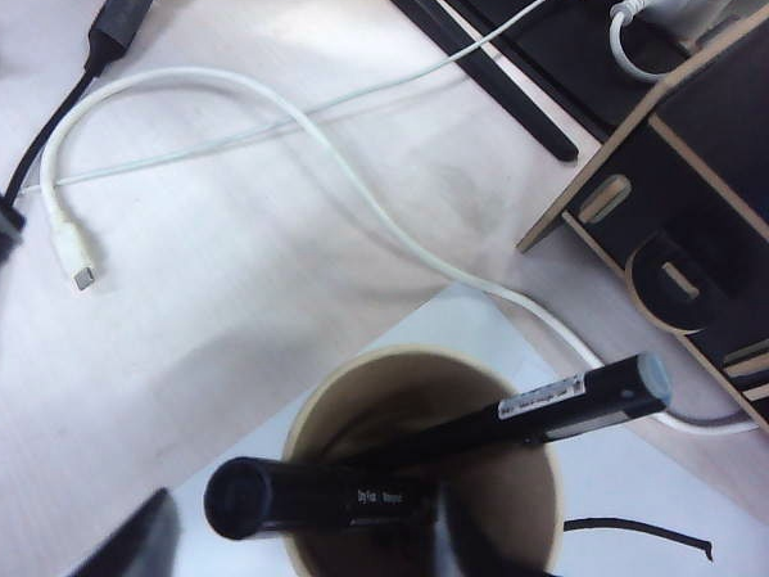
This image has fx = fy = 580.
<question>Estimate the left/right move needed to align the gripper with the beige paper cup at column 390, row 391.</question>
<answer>right by 16 mm</answer>
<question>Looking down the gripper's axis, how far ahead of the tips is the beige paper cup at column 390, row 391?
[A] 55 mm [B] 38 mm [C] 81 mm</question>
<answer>C</answer>
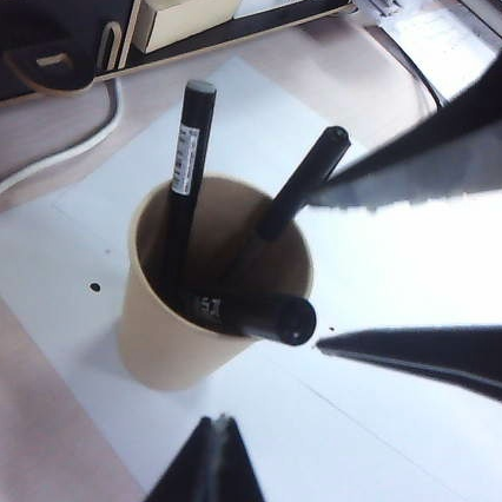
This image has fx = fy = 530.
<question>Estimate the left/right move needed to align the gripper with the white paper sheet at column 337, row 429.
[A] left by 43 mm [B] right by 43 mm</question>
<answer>B</answer>
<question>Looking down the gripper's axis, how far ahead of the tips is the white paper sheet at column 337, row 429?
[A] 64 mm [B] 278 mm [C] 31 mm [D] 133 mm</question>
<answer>D</answer>
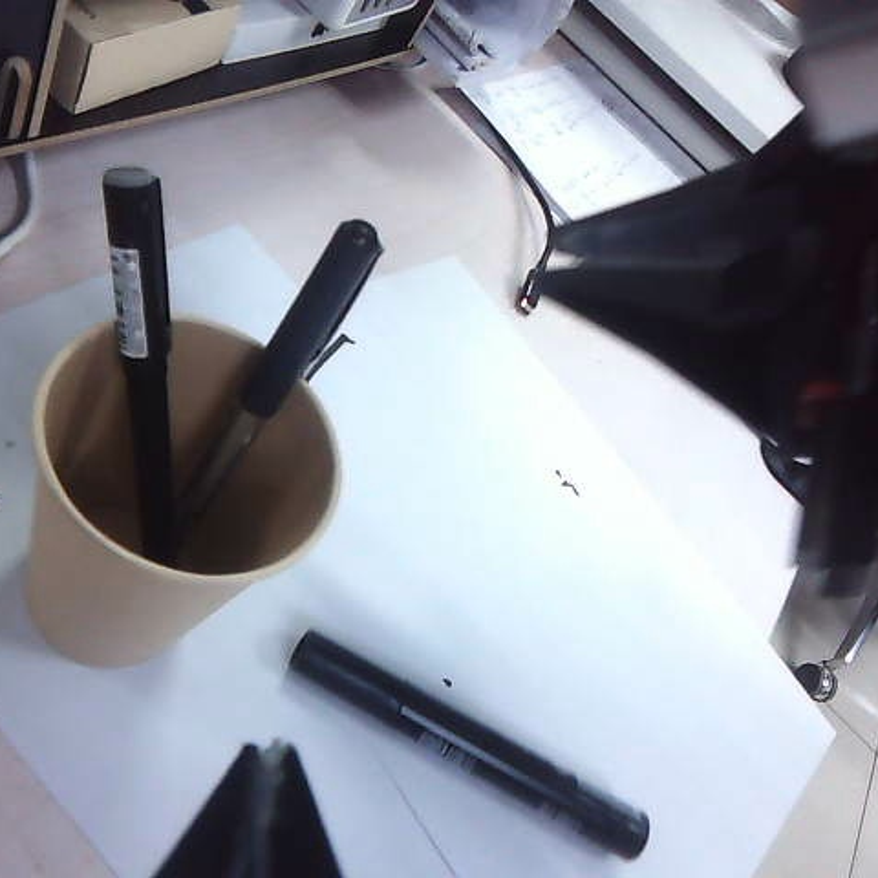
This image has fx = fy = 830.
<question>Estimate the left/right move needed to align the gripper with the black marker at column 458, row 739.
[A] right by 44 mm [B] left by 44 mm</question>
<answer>A</answer>
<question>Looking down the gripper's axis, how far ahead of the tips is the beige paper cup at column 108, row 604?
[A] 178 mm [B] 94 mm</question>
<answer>B</answer>
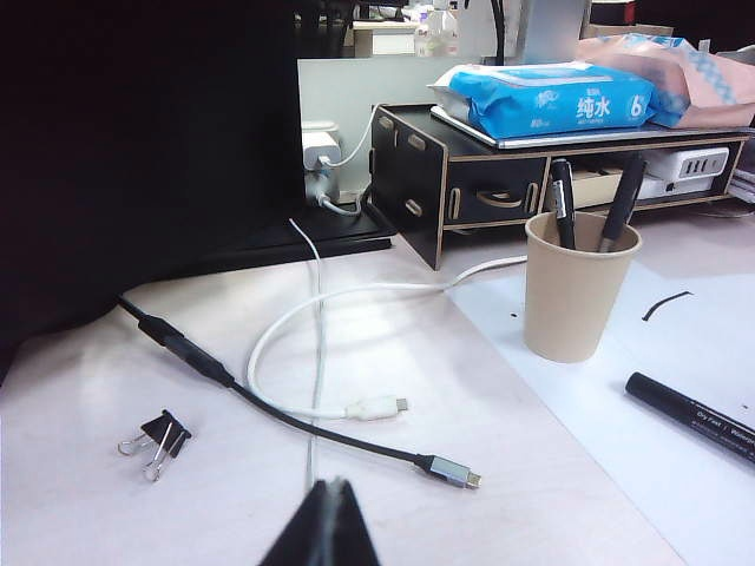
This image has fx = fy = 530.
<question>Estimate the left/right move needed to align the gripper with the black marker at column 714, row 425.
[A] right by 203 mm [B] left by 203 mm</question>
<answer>A</answer>
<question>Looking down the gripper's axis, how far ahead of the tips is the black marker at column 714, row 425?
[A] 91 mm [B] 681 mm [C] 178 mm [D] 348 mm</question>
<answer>C</answer>
